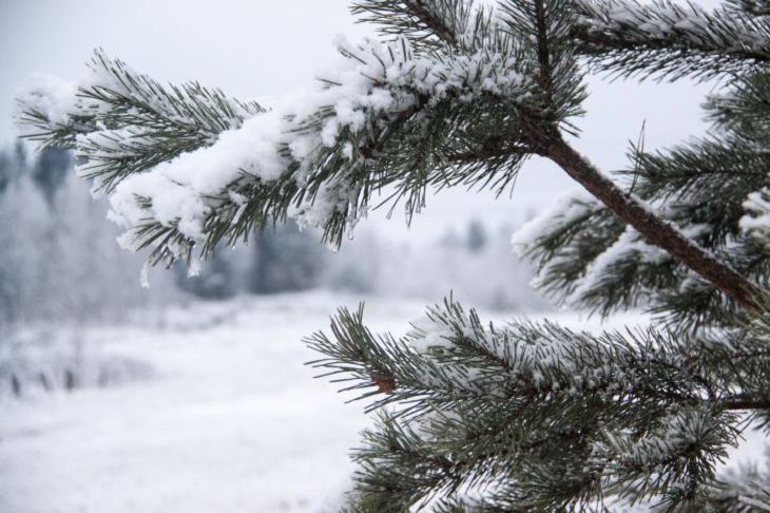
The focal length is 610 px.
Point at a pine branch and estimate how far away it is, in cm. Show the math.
Position in the image: (129, 119)
Endpoints: (19, 121), (264, 111)
Span in the image = sqrt((264 - 19)^2 + (121 - 111)^2) = 245 px
Real span: about 20.8 cm
Distance from the camera = focal length * real span / span in the image = 610 * 20.8 / 245 = 51.8 cm
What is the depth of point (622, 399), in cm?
61.1
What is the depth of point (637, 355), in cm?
64.2
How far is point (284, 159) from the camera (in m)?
0.41
